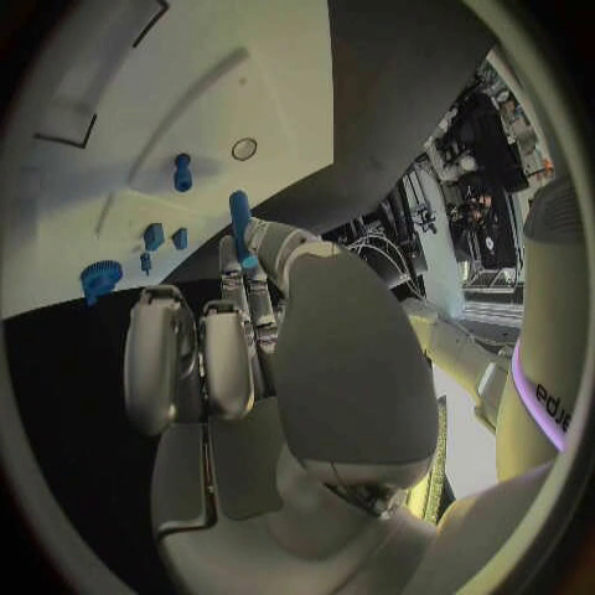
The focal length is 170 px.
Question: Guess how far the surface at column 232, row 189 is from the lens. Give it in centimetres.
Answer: Around 16.2 centimetres

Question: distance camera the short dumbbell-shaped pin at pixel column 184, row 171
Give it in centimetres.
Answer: Around 8.9 centimetres

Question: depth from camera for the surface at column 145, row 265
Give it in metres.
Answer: Around 0.157 metres

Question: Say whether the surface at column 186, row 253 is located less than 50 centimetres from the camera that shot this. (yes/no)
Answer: Yes

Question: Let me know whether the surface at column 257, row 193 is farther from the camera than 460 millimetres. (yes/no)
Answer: No

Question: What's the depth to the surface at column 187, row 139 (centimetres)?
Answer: Around 8.1 centimetres

